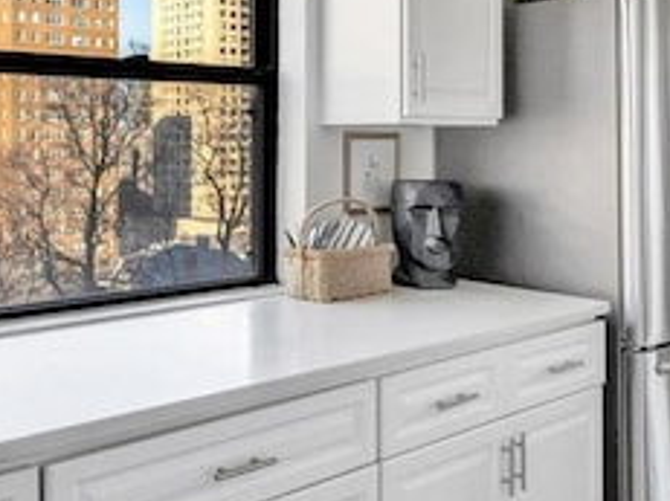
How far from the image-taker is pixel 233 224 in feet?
8.99

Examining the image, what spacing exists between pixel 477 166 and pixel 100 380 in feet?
5.34

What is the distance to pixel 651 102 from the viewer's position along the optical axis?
8.66 feet

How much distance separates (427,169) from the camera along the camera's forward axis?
3127 millimetres

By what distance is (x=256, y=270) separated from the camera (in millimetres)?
2804

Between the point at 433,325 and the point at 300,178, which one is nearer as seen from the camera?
the point at 433,325

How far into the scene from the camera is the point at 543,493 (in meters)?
2.52

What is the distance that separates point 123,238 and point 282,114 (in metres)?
0.64

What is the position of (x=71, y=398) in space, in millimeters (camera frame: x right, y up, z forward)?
(-463, -255, 1628)

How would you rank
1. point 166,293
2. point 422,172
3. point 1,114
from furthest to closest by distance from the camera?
1. point 422,172
2. point 166,293
3. point 1,114

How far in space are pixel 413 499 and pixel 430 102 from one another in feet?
3.43

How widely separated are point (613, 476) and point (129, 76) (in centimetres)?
170

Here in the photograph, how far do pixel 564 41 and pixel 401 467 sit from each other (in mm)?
1346

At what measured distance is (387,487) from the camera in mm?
2067

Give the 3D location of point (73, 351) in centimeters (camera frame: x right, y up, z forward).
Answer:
(-56, -21, 197)

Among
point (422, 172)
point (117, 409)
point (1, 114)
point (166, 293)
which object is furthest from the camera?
point (422, 172)

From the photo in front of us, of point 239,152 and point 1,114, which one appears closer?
point 1,114

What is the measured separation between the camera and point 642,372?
2.69m

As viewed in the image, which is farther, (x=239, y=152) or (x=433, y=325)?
(x=239, y=152)

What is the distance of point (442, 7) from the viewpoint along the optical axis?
8.56ft

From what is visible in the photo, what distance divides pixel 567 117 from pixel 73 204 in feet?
4.63

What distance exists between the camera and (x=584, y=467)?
2.65 m

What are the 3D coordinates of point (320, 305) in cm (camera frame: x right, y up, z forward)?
(-5, -14, 256)
